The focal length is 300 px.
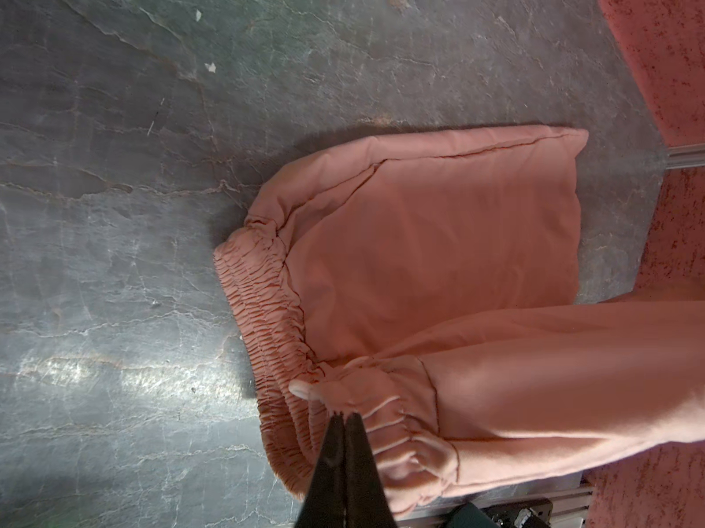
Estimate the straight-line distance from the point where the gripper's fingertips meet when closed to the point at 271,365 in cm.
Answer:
12.9

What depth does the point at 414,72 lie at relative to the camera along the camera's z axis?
0.29m

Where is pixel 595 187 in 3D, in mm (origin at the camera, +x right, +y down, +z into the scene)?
(410, -121, 514)

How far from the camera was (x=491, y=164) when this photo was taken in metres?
0.35

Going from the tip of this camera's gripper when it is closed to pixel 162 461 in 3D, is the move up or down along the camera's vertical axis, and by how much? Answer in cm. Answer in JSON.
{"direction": "down", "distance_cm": 8.4}

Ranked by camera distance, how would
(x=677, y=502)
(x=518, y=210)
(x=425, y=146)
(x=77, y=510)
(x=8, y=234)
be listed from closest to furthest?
(x=8, y=234) → (x=77, y=510) → (x=425, y=146) → (x=518, y=210) → (x=677, y=502)

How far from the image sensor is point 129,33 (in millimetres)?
175

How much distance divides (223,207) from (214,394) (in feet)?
0.44

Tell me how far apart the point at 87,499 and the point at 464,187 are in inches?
15.81

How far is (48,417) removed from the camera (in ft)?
0.58

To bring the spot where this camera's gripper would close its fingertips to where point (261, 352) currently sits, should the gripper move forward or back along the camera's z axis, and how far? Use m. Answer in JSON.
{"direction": "forward", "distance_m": 0.119}

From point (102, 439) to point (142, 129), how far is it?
0.19 metres

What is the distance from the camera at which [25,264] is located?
0.534ft

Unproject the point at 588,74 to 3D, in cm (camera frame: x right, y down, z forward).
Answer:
(35.8, -27.0, 46.0)

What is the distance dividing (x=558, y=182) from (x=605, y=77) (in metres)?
0.21

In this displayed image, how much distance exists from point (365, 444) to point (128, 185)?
200 mm

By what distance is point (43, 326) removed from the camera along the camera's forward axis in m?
0.17

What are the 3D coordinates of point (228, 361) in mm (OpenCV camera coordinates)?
(-97, 71, 228)

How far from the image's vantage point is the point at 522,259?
400 mm

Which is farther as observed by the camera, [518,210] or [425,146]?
[518,210]

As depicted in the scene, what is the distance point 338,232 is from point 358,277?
4.3cm

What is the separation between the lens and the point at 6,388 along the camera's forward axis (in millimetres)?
164

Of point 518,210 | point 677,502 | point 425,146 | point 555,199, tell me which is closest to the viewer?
point 425,146

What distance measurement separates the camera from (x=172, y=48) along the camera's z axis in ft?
0.61

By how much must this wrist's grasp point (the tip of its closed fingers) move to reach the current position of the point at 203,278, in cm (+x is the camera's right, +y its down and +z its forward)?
(-10.4, -4.0, 11.8)

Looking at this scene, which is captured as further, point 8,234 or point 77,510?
point 77,510

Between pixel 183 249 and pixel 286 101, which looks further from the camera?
pixel 286 101
